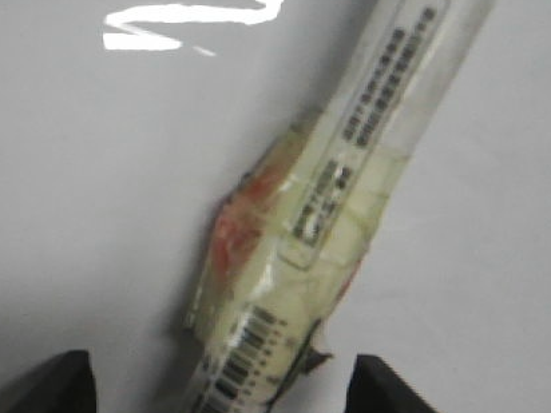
How far do you reckon pixel (x=145, y=225) is from pixel (x=103, y=322), in millimetres? Leave out the unit. 21
Please tell me the depth of pixel (x=224, y=277) as seen from the camera. Use millimetres. Leave out the unit. 112
which is deeper pixel (x=416, y=334) or pixel (x=82, y=75) pixel (x=416, y=334)
